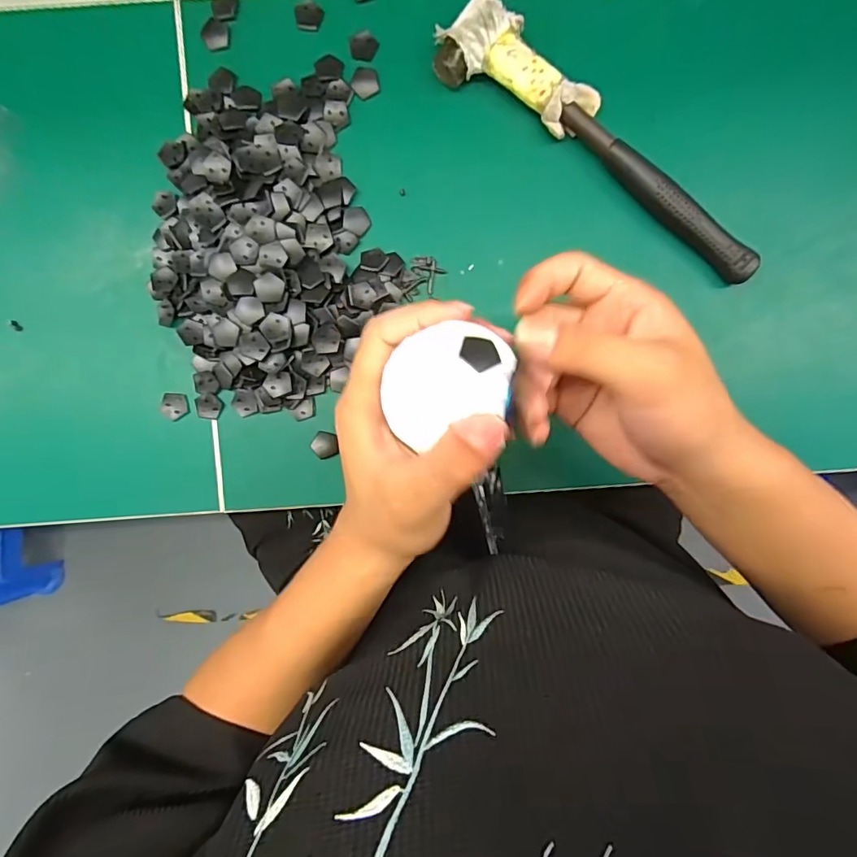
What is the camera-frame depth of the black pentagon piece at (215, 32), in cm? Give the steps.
Edges: (212, 17), (212, 52)
Physical size parallel to the image plane ≈ 2.4 cm
Size in the image = 52 - 17 = 35 px
Focal length ≈ 490 px
Distance from the camera = focal length · physical size / size in the image = 490 · 2.4 / 35 = 33.6 cm
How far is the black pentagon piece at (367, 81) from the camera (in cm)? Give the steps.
Edges: (365, 67), (365, 100)
Physical size parallel to the image plane ≈ 2.3 cm
Size in the image = 100 - 67 = 33 px
Distance from the camera = focal length · physical size / size in the image = 490 · 2.3 / 33 = 34.2 cm
